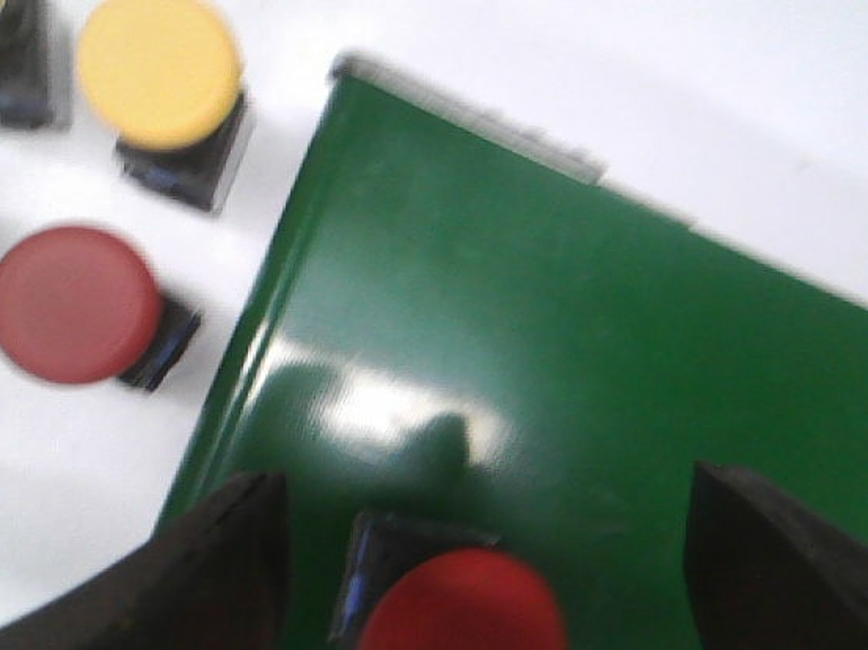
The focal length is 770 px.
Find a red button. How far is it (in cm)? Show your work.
Pixel: (72, 297)
Endpoints: (74, 226), (74, 382)
Size in the image = 382 - 226 = 156 px
Actual size ~ 3.7 cm
Depth = focal length * actual size / size in the image = 770 * 3.7 / 156 = 18.3 cm
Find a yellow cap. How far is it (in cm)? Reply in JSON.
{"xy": [160, 69], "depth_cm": 19.3}
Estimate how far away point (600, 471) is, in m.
0.222
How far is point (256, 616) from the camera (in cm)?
10.0
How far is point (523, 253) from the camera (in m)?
0.217
